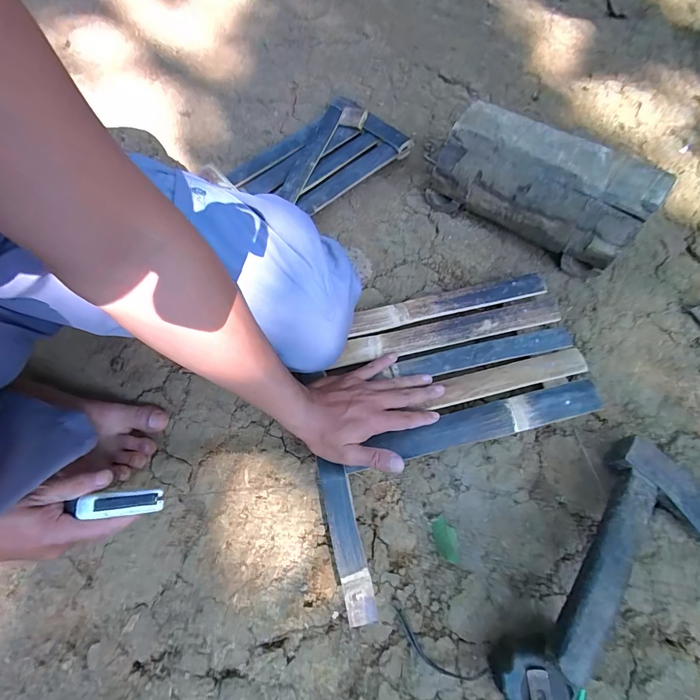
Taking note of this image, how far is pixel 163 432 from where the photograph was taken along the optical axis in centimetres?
46.3

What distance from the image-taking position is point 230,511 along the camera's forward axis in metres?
0.436

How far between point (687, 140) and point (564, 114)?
8.11 inches

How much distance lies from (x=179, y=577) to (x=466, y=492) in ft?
1.134

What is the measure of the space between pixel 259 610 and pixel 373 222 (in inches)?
21.75

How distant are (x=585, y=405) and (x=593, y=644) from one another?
238 mm

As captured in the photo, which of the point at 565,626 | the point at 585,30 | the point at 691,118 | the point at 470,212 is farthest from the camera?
the point at 585,30

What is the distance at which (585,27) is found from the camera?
75.6 centimetres

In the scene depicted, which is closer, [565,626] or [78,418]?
[565,626]

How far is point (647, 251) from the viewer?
56.1 centimetres

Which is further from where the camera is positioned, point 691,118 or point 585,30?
point 585,30

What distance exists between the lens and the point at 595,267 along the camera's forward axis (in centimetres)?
50.8

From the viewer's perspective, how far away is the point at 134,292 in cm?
23.3

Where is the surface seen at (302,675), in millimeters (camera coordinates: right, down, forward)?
(-50, 343, 382)

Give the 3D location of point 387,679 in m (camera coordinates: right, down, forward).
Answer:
(0.039, 0.343, 0.379)

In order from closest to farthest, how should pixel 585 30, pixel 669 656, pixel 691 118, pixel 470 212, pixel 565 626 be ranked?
pixel 565 626
pixel 669 656
pixel 470 212
pixel 691 118
pixel 585 30

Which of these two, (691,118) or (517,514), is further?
(691,118)

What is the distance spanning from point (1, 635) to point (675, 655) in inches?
28.48

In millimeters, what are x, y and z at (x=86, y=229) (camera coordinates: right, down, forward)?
(-138, -63, 190)

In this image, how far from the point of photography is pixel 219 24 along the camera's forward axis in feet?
2.905

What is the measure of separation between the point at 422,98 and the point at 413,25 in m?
0.235

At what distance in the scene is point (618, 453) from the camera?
41.7 cm

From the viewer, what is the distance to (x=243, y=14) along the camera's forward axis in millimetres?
912
